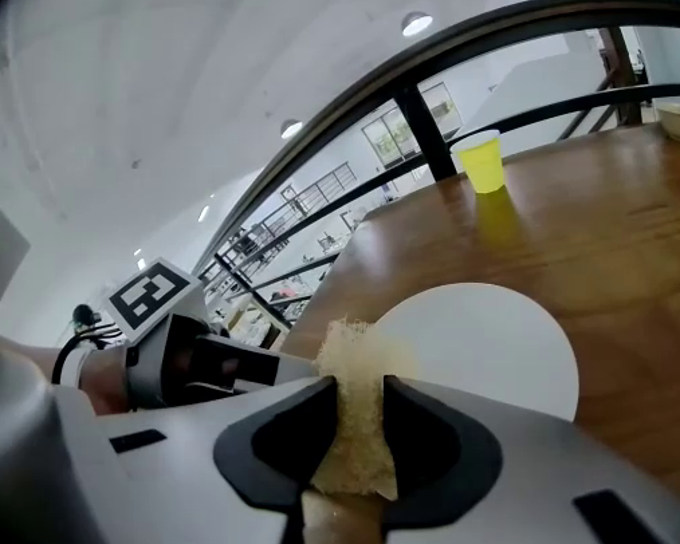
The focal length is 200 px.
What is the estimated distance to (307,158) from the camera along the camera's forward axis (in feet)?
1.926

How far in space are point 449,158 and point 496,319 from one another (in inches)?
17.81

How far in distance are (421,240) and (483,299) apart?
0.471 ft

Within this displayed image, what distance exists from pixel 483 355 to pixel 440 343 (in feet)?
0.110

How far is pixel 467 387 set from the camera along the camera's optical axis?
0.102 metres

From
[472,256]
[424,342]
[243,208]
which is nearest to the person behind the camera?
[424,342]

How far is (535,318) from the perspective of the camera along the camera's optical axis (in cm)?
9.7

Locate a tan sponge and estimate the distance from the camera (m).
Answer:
(353, 347), 0.110 m

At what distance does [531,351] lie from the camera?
0.088 meters

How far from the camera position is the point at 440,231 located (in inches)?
9.92

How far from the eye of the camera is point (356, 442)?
9.5cm

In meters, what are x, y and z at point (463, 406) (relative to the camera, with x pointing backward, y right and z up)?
(-0.059, 0.045, -0.050)

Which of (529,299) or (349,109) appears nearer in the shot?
(529,299)

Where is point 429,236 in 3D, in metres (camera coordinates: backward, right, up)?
(-0.258, 0.121, 0.049)

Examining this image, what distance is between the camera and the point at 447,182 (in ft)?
1.200

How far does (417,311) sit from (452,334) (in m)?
0.041

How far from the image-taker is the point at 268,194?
75.6 centimetres

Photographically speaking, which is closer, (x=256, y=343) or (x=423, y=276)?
(x=423, y=276)
